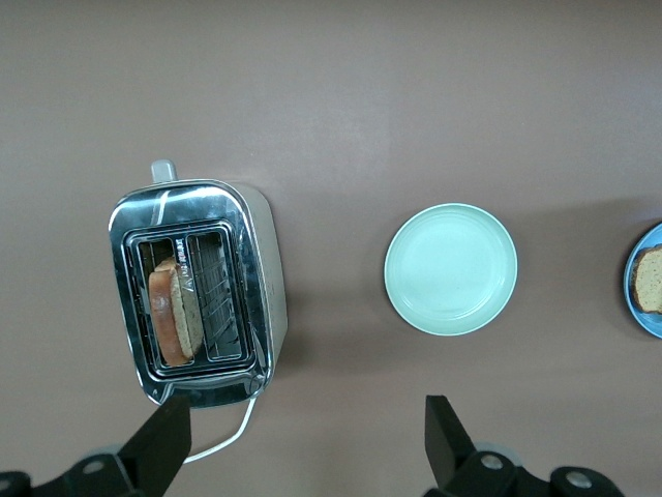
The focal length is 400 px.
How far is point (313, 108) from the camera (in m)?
0.57
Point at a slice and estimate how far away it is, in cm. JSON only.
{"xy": [647, 274], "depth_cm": 60.0}
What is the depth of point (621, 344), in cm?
63.2
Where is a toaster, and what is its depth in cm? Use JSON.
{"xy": [210, 227], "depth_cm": 41.2}
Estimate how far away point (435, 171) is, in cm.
59.0
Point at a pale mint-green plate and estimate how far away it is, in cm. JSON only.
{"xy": [451, 258], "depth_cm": 60.2}
